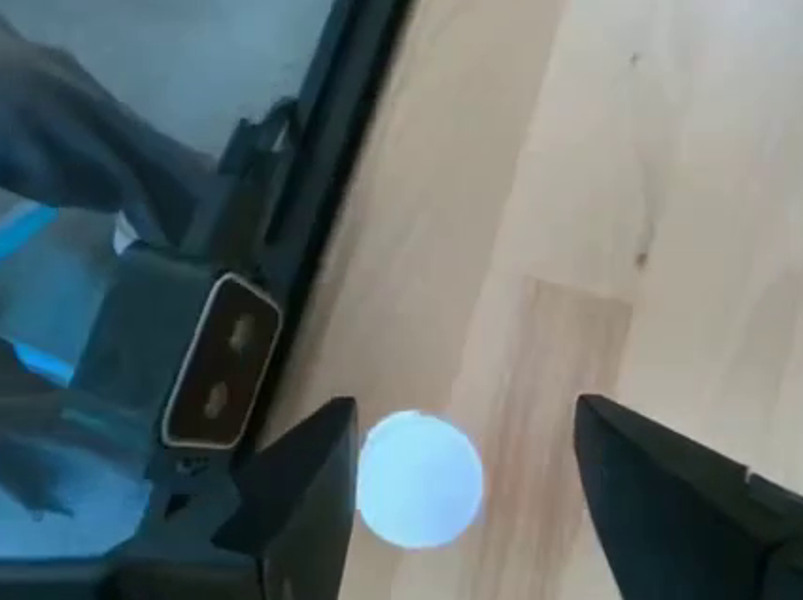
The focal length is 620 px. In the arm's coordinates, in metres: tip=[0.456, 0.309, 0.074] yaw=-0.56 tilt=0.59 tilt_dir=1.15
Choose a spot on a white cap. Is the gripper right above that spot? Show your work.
White cap: pixel (418, 461)
Spot straight below the gripper: (481, 440)
Gap right in the picture ≈ -0.012 m
Gap up in the picture ≈ -0.007 m
Picture right, in the arm's axes = (cos(yaw), sin(yaw)) = (cos(-0.56), sin(-0.56)) = (0.847, -0.531)
Picture up, in the arm's axes = (-sin(yaw), cos(yaw)) = (0.531, 0.847)
Move = gap right × picture right + gap up × picture up = -0.012 × (0.847, -0.531) + (-0.007) × (0.531, 0.847) = (-0.014, 0.000) m
New position = tip + move = (0.456, 0.309) + (-0.014, 0.000) = (0.442, 0.309) m
Length of the move = √((-0.014)² + 0.000²) = 0.014 m
Lined up (within 0.02 m)? 0.014 < 0.02, so yes
